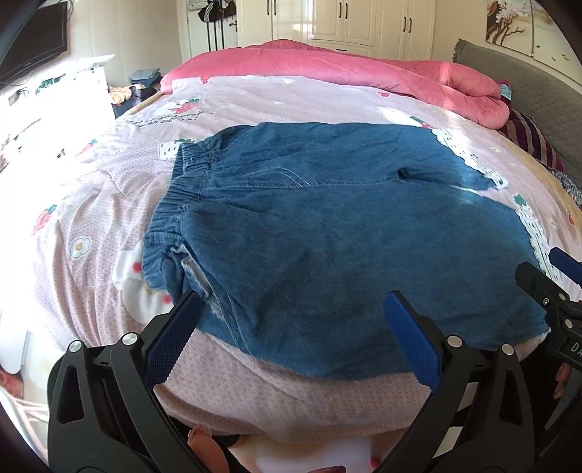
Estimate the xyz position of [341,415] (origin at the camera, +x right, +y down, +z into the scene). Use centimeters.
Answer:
(3.7, 13.2, 11.8)

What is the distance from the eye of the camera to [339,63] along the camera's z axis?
580mm

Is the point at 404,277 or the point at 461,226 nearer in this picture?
the point at 404,277

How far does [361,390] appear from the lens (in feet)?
0.398

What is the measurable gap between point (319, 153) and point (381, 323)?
204mm

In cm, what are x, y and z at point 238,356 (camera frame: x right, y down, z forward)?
(-3.6, 8.7, 13.5)

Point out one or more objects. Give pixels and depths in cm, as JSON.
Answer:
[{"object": "pink printed bedsheet", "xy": [255, 393], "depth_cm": 12.2}]

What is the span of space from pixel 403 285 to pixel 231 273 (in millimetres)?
122

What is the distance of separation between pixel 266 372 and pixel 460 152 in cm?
49.9

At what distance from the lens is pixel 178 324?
0.081 m

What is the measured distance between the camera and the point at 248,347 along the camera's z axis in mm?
119

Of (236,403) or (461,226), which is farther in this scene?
(461,226)

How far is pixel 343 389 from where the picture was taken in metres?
0.122

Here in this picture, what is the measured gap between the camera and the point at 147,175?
26.0cm

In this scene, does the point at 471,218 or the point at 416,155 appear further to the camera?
the point at 416,155

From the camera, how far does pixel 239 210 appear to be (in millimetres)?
193

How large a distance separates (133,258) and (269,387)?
0.152 meters

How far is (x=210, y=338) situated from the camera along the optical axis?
142 millimetres
